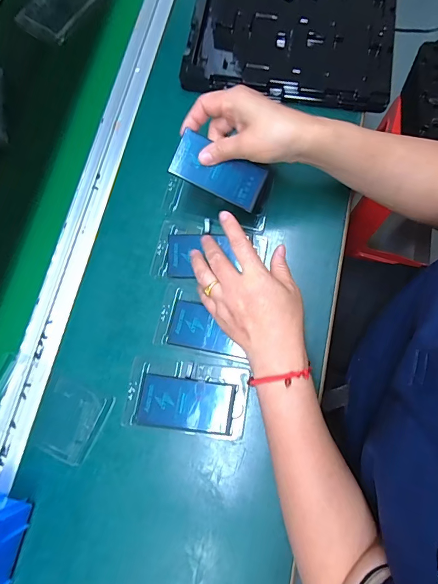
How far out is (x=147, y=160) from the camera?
0.49 meters

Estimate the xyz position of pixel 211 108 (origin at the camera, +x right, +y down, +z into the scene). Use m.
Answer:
(-0.005, -0.186, 0.361)

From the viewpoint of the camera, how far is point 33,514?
1.319 feet

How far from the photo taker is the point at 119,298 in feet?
1.45

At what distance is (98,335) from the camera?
433 mm

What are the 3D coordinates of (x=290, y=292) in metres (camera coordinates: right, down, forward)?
(0.072, 0.000, 0.339)

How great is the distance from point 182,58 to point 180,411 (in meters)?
0.45

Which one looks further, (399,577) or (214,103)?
(214,103)

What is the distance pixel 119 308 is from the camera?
1.438 ft

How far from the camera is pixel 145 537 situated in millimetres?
382

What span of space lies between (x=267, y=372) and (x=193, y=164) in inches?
9.05

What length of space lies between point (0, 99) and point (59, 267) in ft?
0.82

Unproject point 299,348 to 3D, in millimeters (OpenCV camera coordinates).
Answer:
(79, 52, 330)

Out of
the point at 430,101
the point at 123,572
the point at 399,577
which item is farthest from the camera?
the point at 430,101

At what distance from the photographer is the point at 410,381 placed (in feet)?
0.83

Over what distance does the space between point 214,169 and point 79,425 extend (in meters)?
0.31

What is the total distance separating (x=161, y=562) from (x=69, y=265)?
1.110ft

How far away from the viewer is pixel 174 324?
0.42m

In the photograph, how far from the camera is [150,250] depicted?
0.45 m

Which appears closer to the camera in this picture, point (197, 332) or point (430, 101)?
point (197, 332)

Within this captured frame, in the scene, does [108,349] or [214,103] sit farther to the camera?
[108,349]

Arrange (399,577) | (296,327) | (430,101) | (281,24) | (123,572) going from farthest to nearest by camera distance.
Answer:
(430,101)
(281,24)
(123,572)
(296,327)
(399,577)

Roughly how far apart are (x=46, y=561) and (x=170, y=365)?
0.22 metres
